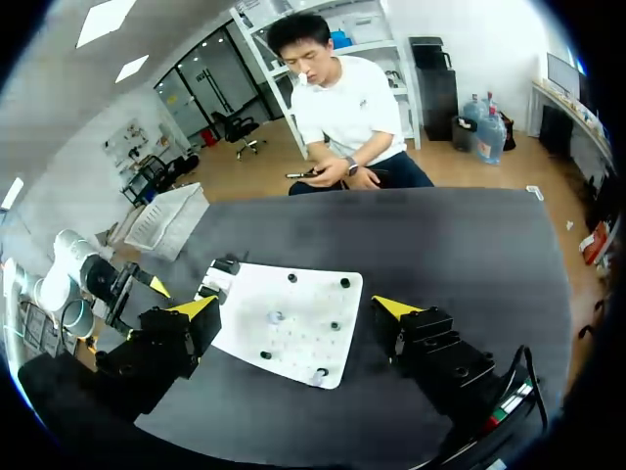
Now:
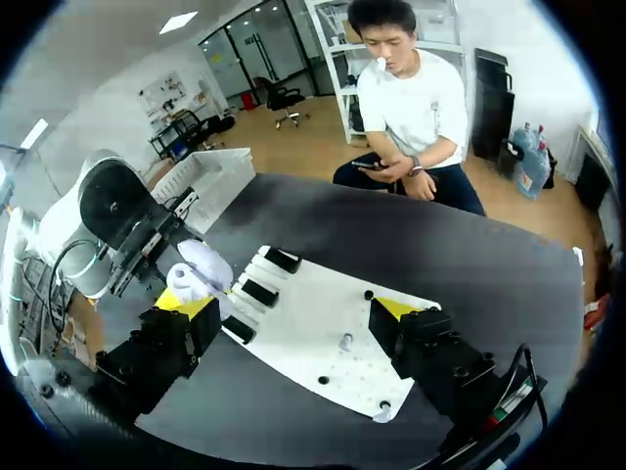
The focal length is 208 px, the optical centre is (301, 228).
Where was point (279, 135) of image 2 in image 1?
[241, 165]
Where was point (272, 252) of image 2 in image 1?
[218, 262]
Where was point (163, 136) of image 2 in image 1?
[134, 185]
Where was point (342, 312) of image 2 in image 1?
[276, 296]
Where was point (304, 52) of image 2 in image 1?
[253, 79]
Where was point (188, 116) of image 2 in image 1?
[153, 161]
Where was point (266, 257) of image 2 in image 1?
[216, 267]
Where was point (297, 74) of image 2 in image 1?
[251, 103]
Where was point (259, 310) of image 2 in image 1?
hidden
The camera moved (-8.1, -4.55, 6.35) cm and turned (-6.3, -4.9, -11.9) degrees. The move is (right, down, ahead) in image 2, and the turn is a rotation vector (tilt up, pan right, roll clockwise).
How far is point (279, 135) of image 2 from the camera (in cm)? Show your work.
In image 1: (241, 165)
Lens distortion: too large to triangulate
Estimated depth ≈ 261.9 cm
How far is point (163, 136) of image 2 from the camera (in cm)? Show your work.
In image 1: (134, 185)
Lens distortion: too large to triangulate
Estimated depth ≈ 314.6 cm
